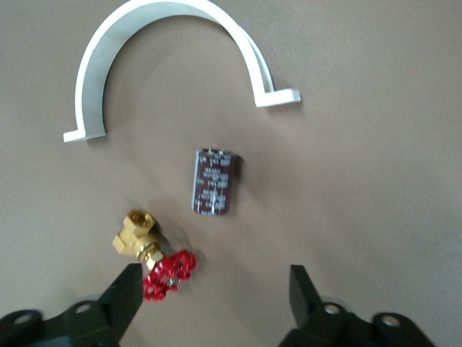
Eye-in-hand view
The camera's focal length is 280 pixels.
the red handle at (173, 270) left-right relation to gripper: left
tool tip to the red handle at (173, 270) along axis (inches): 1.9
